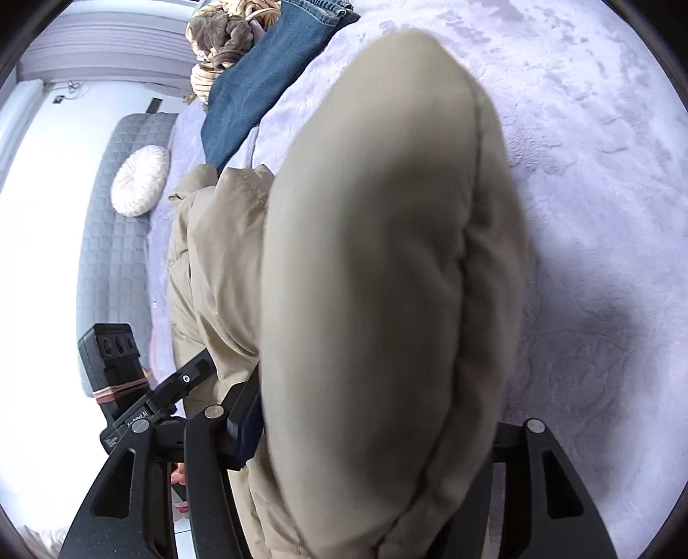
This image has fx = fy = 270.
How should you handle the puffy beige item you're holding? Grip the padded fabric firmly but gently, and lift it slowly so it doesn't snag or slip.
Would you say the point at <257, 111> or the point at <305, 117> is farther from the camera? point at <257, 111>
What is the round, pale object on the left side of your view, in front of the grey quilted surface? It is a round cream-coloured cushion.
Tell me: the round cushion near <137, 181> or the jacket near <379, 301>, which is nearer the camera? jacket
What's the camera depth reading for the point at <348, 395> in inches? No need to be exact. Just the number. 2
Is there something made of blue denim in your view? Yes, a blue denim item is lying near the top of the view.
